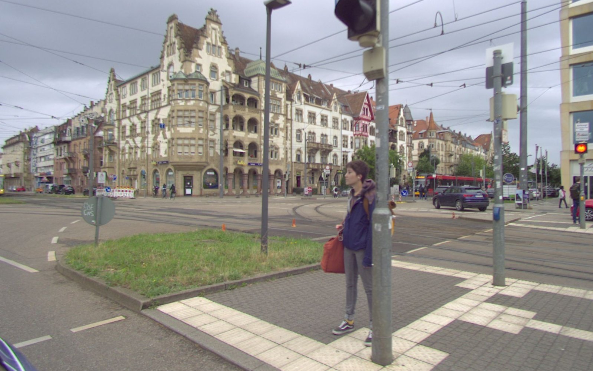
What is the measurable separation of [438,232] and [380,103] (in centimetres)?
1076

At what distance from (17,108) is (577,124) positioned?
1491 inches

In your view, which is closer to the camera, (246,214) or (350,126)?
(246,214)

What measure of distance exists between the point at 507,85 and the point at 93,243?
10323mm

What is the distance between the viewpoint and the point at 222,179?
4591 centimetres

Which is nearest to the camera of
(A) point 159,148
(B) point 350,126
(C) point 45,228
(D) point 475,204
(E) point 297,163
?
(C) point 45,228

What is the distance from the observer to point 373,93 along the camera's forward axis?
296 centimetres

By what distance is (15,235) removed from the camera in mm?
11961

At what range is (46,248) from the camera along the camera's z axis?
30.1 ft

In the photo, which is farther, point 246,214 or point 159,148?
point 159,148

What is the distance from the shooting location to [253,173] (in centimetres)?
5685

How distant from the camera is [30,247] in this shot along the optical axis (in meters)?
9.40

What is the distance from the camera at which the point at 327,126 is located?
7020 cm

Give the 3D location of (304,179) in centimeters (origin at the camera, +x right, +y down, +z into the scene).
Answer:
(137, -111, 6520)

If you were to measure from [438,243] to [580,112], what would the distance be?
1058 inches

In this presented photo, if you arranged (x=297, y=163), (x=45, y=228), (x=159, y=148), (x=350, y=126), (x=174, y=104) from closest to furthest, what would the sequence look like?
(x=45, y=228), (x=174, y=104), (x=159, y=148), (x=297, y=163), (x=350, y=126)

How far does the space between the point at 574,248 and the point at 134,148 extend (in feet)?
201

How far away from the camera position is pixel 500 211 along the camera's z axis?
23.4 metres

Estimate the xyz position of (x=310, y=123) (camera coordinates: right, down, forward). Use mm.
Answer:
(2579, -10999, 66765)

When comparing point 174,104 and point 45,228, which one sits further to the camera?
point 174,104

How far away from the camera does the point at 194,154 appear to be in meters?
56.7

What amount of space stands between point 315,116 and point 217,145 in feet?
72.4

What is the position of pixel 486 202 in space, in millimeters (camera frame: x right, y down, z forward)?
(11414, 1023, 21806)
